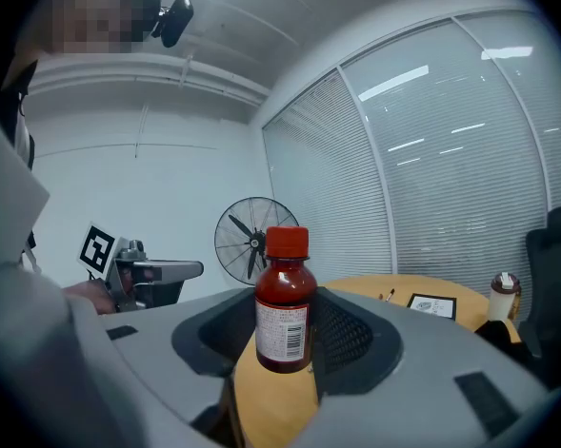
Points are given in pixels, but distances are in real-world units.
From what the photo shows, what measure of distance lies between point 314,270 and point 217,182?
1295 millimetres

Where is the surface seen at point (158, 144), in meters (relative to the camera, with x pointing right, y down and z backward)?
(-1.200, -0.767, -1.051)

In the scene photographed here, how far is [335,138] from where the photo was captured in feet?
3.105

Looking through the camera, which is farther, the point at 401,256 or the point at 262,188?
the point at 262,188

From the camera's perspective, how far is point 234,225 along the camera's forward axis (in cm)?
118.9

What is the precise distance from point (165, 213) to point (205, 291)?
2.577 feet

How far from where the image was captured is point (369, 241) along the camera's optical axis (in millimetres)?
899

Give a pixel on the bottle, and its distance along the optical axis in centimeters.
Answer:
(284, 298), 9.7 centimeters

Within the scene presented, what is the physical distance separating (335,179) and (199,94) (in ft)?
6.530

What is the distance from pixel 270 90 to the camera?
131.6 centimetres

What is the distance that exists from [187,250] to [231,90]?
1731 mm

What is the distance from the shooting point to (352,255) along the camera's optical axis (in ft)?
3.297

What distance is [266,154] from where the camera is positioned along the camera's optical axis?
1546mm

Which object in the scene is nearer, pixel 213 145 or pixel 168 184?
pixel 168 184

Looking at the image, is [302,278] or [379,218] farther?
[379,218]

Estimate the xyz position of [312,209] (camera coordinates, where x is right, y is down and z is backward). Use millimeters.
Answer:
(280, -123, -1219)

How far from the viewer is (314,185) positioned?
116.4 centimetres

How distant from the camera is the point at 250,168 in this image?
5.257 feet
